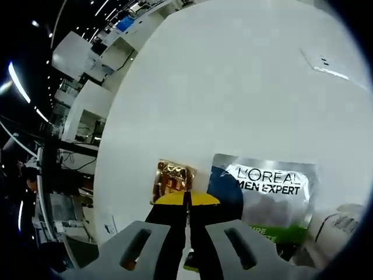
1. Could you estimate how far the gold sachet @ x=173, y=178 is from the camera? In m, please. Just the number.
0.133
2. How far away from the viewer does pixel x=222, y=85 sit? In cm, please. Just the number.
16.0
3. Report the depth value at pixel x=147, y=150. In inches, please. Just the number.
7.3
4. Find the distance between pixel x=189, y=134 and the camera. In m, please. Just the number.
0.162
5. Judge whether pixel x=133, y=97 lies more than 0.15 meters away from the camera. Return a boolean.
true
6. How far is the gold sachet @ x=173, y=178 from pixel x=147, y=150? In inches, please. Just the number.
2.9
